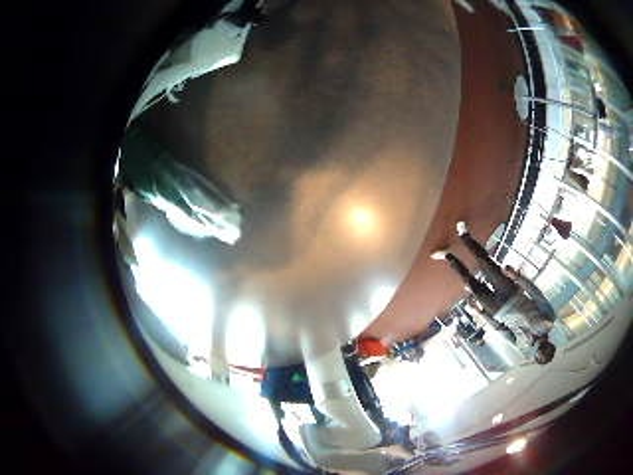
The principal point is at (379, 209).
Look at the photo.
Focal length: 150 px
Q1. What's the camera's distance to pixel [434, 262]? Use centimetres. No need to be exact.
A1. 165 centimetres.

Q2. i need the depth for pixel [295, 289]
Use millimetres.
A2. 64 millimetres.

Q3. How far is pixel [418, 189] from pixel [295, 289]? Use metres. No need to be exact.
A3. 0.08 metres.

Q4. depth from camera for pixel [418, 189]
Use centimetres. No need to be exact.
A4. 7 centimetres.

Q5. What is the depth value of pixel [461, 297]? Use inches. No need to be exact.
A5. 127 inches.

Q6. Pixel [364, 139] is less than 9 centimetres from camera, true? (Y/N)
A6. Y.

